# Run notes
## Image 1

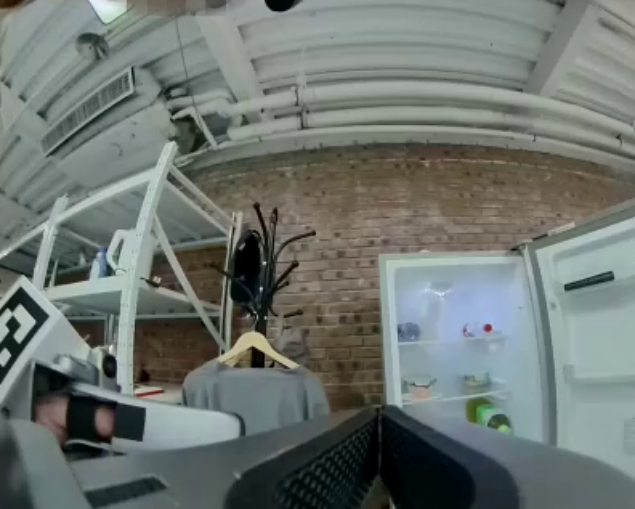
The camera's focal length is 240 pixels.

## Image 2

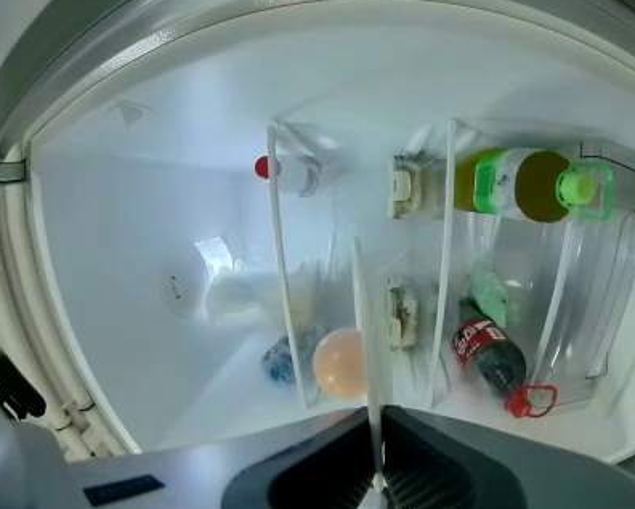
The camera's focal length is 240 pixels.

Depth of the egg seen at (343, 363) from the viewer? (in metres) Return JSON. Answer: {"result_m": 0.123}
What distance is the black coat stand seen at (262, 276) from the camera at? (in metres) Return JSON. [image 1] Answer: {"result_m": 0.896}
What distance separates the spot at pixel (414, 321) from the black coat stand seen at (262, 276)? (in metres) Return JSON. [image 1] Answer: {"result_m": 0.568}
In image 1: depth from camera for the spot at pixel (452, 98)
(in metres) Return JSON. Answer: {"result_m": 1.248}
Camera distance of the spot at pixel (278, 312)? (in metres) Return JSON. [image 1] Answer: {"result_m": 1.319}
